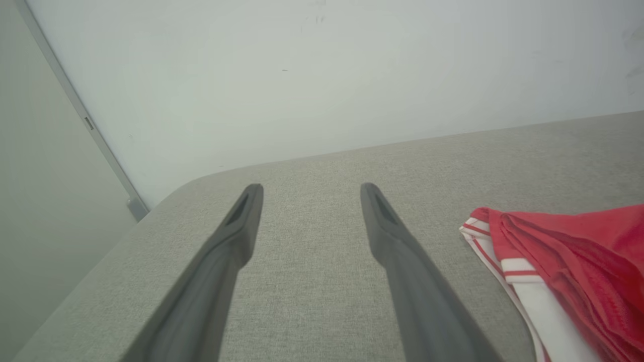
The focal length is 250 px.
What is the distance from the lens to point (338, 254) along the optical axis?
10.21 inches

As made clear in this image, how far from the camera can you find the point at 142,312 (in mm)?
248

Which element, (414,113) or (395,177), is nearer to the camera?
(395,177)

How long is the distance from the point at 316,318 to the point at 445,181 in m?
0.237

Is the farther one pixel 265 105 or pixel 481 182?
pixel 265 105

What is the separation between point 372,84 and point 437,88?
0.539 feet

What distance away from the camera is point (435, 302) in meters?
0.058

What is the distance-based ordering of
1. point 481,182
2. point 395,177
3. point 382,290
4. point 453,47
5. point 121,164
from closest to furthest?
point 382,290 < point 481,182 < point 395,177 < point 453,47 < point 121,164

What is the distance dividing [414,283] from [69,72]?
100.1 centimetres

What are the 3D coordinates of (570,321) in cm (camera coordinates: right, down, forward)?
(16.5, 9.9, 15.3)

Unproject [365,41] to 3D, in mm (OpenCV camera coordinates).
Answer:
(100, -308, 573)

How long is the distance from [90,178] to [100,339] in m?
0.683

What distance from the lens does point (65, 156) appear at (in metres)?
0.640

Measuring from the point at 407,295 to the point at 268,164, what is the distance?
0.481 metres

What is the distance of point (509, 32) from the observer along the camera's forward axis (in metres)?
0.543

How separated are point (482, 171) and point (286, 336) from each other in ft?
1.019

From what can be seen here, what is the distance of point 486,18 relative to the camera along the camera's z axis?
534 millimetres

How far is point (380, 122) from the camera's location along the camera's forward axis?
0.662 m

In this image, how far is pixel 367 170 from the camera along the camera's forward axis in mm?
401

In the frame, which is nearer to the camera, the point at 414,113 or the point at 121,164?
the point at 414,113

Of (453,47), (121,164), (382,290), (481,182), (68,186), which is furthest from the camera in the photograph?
(121,164)

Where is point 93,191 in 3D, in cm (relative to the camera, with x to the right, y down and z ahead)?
(-68.8, 5.7, 70.9)

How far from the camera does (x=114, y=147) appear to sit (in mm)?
772
